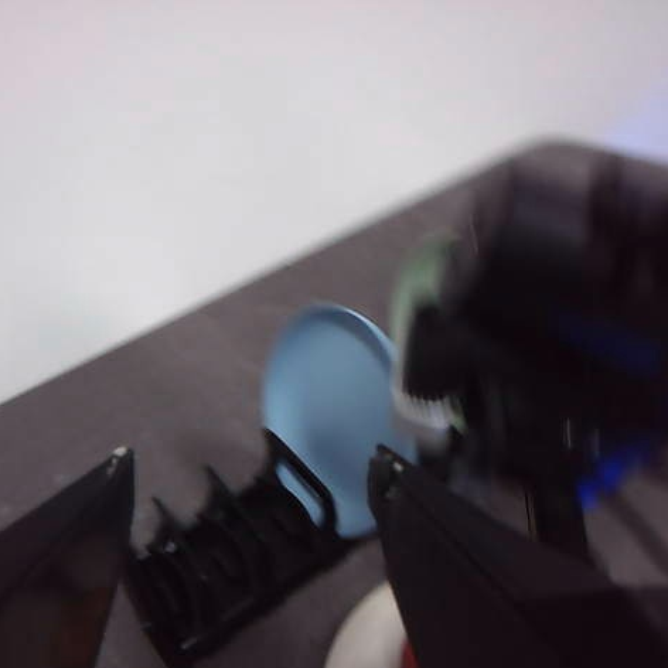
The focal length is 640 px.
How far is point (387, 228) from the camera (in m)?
0.984
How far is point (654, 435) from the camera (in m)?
0.231
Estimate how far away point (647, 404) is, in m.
0.224
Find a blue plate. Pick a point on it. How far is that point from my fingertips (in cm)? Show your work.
Where the fingertips would meet: at (252, 468), depth: about 13.3 cm
Blue plate: at (334, 409), depth: about 58.7 cm
Ahead = object depth - fingertip depth = 58.7 - 13.3 = 45.4 cm
Right of the fingertips: about 7.5 cm
Down from the fingertips: about 3.8 cm
Total distance = sqrt(ahead^2 + right^2 + down^2) = sqrt(45.4^2 + 7.5^2 + 3.8^2) = 46.2 cm
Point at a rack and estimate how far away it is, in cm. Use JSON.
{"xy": [229, 542], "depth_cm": 57.4}
